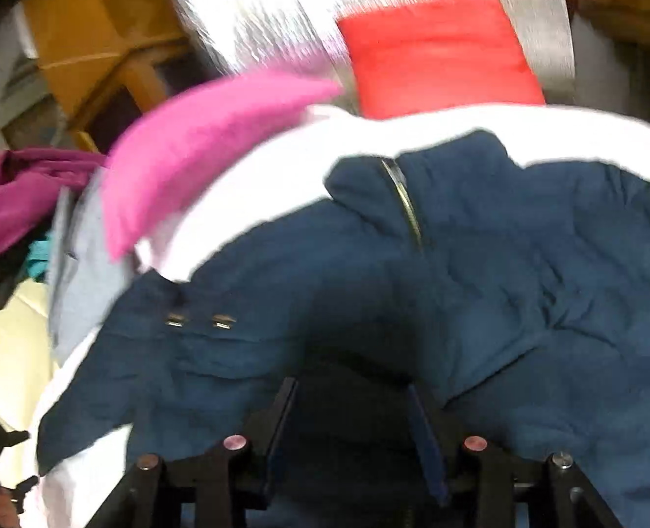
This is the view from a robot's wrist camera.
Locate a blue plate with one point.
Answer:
The camera can't see the blue plate from here.
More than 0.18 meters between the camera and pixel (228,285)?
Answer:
Yes
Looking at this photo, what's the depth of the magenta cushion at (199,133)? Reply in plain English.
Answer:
It's roughly 0.334 meters from the lens.
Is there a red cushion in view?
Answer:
Yes
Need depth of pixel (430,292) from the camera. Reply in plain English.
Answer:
Roughly 0.167 meters.
